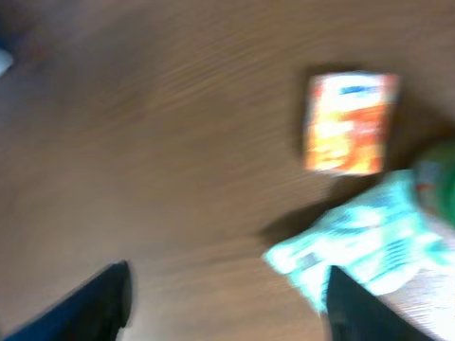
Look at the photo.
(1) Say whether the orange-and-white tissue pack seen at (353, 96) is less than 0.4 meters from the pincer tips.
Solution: yes
